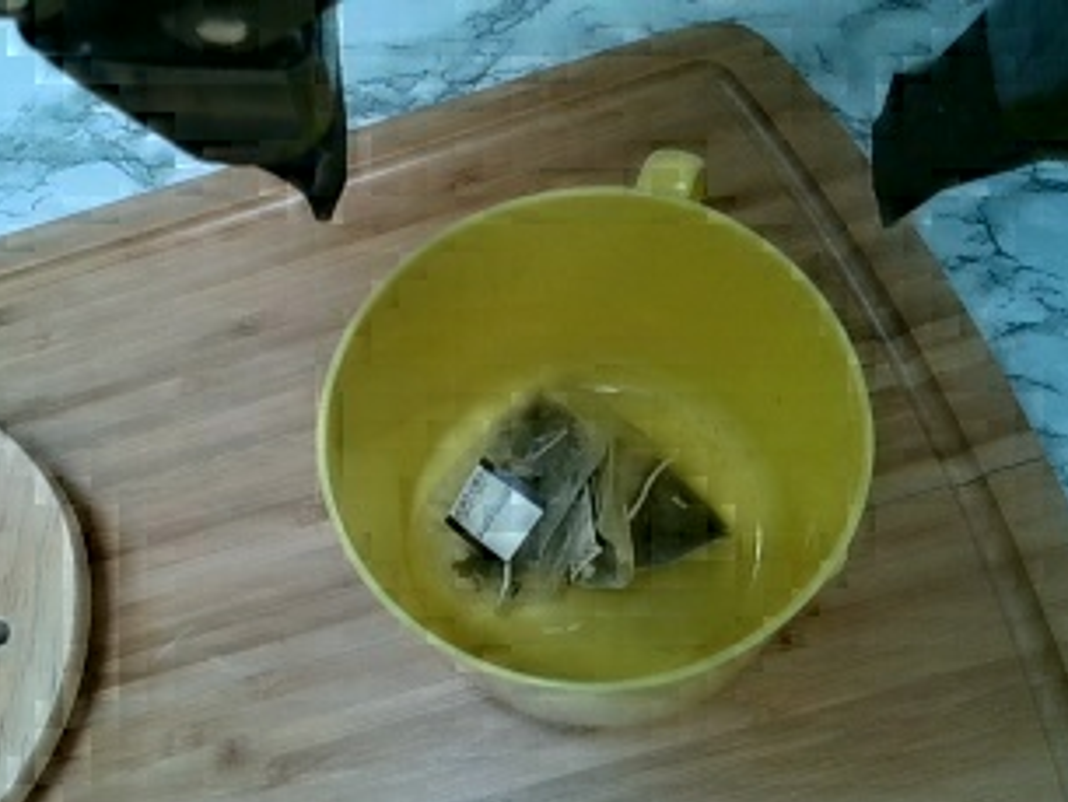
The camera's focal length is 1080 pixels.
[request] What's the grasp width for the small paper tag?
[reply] 2.0 centimetres
